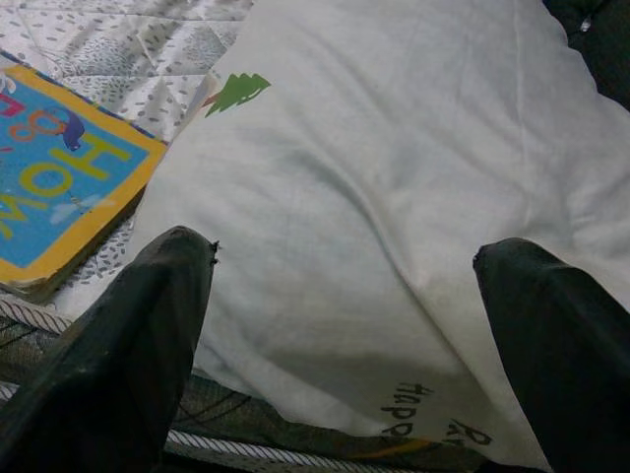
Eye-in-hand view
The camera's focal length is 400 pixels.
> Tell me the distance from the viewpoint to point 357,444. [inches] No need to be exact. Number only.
11
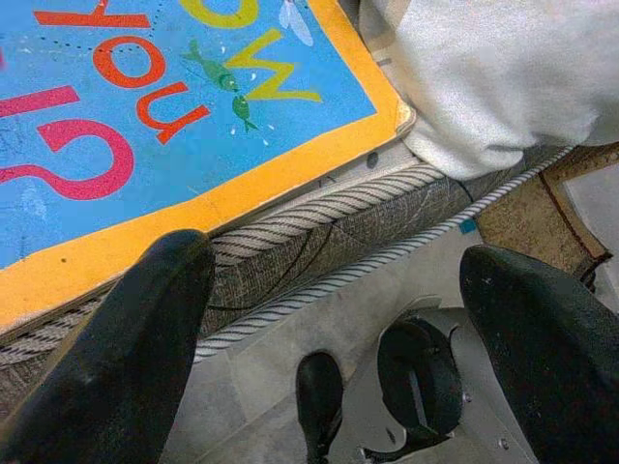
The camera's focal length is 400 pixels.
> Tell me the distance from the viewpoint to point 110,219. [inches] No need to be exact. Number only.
5
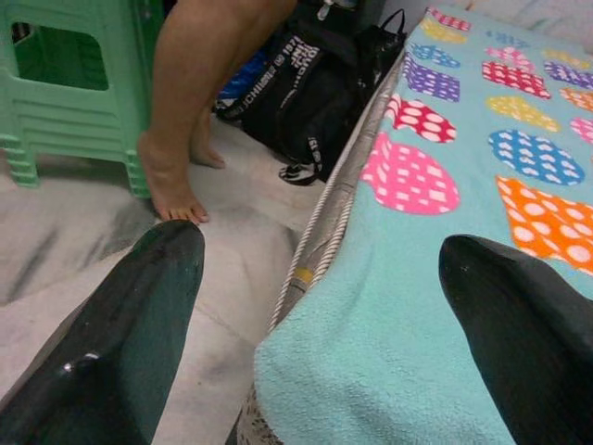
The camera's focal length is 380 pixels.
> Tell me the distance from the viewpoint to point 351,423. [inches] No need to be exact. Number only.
9
